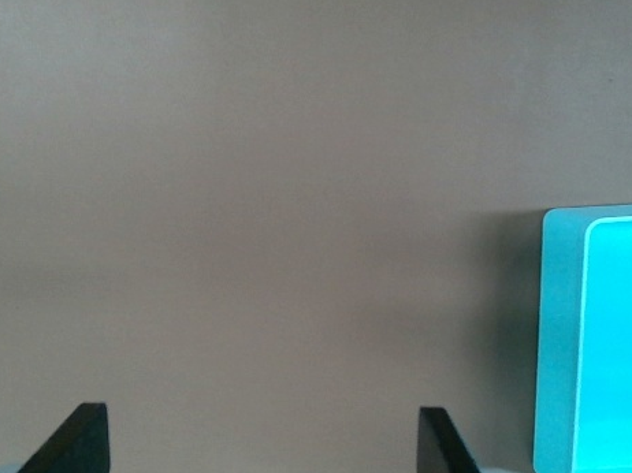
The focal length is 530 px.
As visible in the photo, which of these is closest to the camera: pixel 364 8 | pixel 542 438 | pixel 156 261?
pixel 364 8

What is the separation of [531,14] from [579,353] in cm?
31.6

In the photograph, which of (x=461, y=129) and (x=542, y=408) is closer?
(x=461, y=129)

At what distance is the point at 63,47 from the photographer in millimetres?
491

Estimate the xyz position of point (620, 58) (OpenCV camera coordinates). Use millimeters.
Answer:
(292, -172, 508)

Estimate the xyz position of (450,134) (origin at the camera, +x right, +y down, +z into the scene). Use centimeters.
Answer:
(13.2, -10.0, 51.9)

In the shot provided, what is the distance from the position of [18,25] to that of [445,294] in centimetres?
49.5

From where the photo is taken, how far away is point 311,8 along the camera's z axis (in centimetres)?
49.0

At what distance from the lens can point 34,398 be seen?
0.569m

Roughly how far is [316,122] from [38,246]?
0.309 meters

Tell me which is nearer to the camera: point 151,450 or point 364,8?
point 364,8

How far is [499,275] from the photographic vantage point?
21.75 inches

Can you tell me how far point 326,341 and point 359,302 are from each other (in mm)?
54

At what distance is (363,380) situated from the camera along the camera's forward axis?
0.574 m

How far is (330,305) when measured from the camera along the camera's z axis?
55.4cm

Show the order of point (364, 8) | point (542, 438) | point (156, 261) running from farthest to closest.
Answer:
point (542, 438) → point (156, 261) → point (364, 8)

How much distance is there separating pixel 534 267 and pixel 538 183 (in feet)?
0.285

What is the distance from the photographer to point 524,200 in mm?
536

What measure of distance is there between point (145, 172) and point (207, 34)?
14.6 cm

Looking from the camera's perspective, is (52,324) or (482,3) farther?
(52,324)

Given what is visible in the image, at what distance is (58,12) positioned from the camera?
48.4 cm

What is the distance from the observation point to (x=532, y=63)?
506 mm

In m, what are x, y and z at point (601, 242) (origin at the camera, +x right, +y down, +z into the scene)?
(0.292, 0.006, 0.546)
